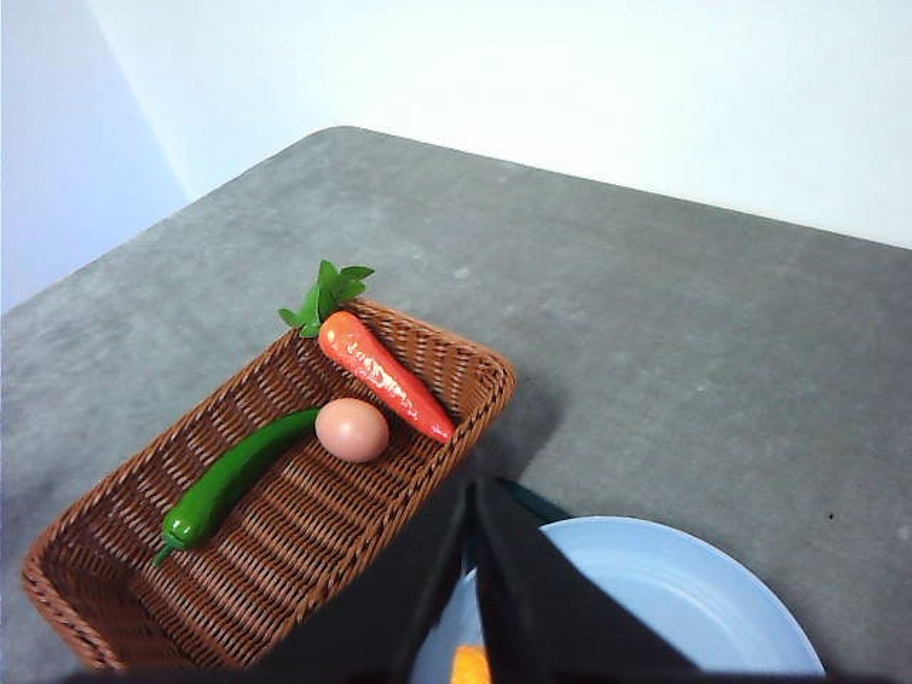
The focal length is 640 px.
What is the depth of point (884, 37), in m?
0.472
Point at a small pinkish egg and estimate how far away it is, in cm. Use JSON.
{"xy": [352, 431], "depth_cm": 44.0}
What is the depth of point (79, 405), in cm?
58.7
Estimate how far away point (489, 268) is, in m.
0.635
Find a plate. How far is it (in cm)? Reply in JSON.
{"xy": [688, 590], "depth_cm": 35.4}
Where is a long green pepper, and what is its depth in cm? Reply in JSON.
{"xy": [194, 519], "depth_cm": 41.5}
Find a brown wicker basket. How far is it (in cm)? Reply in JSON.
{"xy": [223, 602], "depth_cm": 40.1}
